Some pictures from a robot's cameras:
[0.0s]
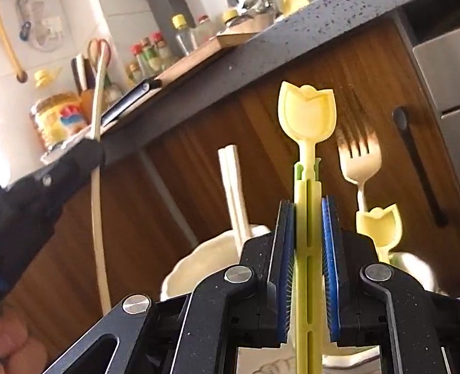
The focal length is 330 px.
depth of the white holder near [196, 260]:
9.6 inches
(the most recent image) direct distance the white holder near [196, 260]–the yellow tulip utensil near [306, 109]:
6.0 inches
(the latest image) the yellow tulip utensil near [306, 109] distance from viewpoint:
5.2 inches
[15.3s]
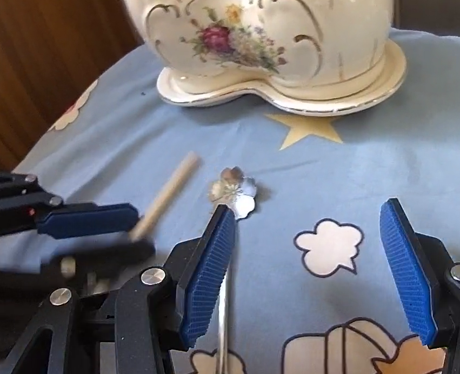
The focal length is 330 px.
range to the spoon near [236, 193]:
7.2 inches
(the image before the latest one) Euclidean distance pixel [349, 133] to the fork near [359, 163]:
0.9 inches
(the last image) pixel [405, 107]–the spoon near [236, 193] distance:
4.6 inches
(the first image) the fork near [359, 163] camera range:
7.7 inches
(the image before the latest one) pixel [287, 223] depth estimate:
4.3 inches
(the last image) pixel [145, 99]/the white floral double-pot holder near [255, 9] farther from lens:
pixel [145, 99]
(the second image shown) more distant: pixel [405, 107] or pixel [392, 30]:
pixel [392, 30]
